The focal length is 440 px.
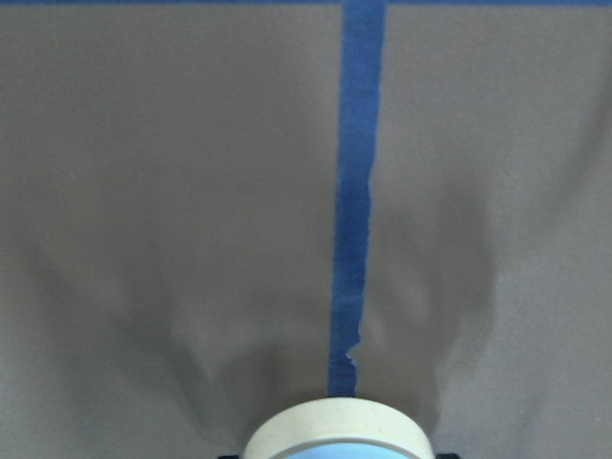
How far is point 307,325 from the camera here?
13.8 centimetres

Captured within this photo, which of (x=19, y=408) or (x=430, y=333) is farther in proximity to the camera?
(x=19, y=408)

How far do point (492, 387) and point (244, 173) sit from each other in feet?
0.348

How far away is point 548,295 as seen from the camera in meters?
0.130

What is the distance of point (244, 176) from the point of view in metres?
0.118

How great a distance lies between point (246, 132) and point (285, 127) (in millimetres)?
10

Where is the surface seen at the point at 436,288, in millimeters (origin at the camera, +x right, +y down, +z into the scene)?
(38, 17, 131)

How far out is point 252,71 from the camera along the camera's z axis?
107mm

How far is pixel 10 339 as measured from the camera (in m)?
0.145

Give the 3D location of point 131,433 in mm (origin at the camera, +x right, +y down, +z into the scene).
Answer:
(-63, 73, 160)

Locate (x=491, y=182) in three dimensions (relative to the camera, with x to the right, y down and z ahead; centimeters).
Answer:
(4.9, -1.3, 11.7)

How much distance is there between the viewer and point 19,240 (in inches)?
5.08

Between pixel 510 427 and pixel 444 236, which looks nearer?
pixel 444 236

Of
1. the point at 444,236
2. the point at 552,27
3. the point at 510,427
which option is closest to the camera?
the point at 552,27

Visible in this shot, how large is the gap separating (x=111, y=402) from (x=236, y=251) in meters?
0.077

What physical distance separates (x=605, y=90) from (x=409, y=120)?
0.047 m

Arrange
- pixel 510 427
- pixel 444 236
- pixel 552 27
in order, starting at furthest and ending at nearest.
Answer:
1. pixel 510 427
2. pixel 444 236
3. pixel 552 27

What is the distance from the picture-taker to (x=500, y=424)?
152 mm

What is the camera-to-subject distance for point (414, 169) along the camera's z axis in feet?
0.380

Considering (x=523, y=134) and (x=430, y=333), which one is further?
(x=430, y=333)

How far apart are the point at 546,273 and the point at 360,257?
5.4cm

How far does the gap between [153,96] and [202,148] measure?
17 millimetres

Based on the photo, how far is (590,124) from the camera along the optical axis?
10.9cm
